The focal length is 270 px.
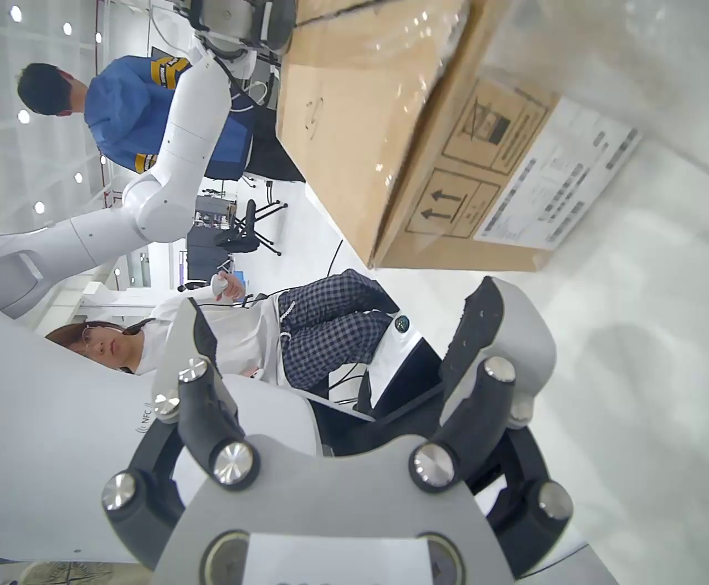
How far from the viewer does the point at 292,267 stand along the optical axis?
2.508m

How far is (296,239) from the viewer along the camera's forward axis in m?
2.491

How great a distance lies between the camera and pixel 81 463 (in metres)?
0.233

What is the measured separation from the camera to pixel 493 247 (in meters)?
0.167

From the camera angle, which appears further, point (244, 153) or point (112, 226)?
point (244, 153)

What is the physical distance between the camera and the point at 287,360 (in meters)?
0.877

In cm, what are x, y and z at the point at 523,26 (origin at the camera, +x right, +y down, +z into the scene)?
(6.4, -9.1, 8.5)

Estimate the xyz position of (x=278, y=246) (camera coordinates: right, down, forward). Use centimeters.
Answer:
(-75.9, -38.4, 297.4)

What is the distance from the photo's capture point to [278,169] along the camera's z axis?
1435mm

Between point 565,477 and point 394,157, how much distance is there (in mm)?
264

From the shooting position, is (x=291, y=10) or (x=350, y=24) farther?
(x=291, y=10)

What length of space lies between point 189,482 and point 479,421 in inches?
13.49

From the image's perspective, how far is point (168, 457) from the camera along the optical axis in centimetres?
7.3

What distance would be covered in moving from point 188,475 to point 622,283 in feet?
1.398

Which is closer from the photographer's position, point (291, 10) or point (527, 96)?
point (527, 96)

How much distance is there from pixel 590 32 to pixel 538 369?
138 mm

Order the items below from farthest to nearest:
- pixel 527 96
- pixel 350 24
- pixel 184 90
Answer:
pixel 184 90
pixel 350 24
pixel 527 96

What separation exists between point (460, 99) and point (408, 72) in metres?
0.026

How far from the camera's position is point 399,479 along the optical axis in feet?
0.172

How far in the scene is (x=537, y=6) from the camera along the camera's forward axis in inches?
3.19

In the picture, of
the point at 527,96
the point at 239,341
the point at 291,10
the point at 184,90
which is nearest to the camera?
the point at 527,96

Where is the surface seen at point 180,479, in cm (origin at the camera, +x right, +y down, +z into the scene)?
(-17.7, 21.4, 26.9)

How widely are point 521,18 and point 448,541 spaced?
0.496ft
